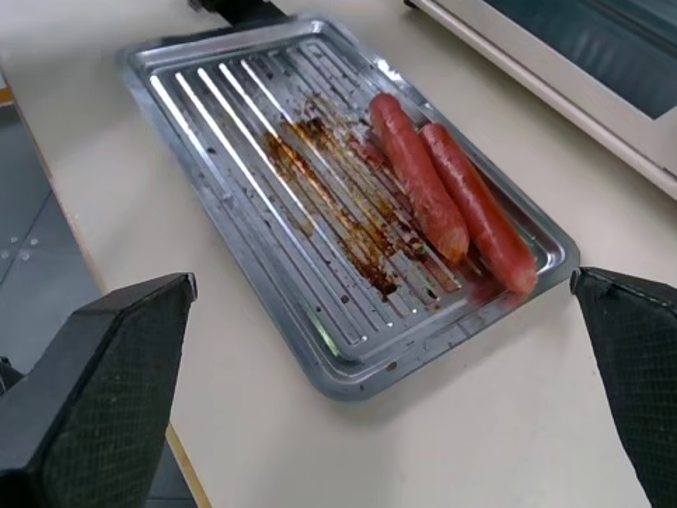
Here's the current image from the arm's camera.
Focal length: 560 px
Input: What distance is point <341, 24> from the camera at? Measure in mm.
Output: Around 361 mm.
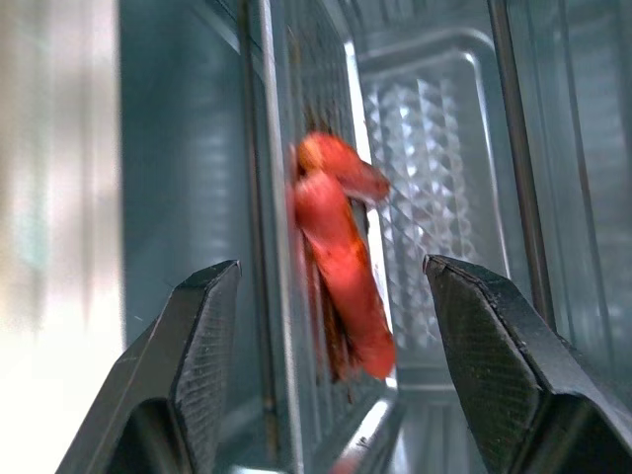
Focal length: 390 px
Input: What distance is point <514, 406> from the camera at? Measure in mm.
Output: Around 62 mm.
